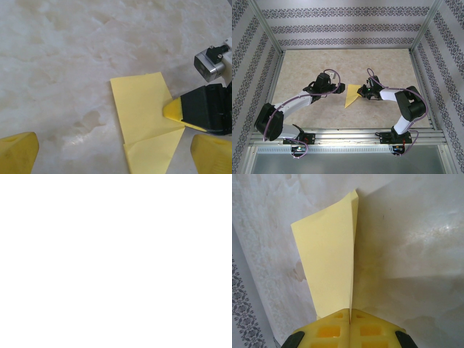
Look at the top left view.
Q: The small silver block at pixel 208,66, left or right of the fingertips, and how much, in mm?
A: Right: 142 mm
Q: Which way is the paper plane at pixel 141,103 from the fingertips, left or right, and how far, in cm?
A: Right: 4.3 cm
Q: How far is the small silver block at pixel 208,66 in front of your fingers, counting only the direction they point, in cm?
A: Roughly 15.3 cm
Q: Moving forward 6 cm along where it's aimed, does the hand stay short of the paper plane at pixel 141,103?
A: Yes
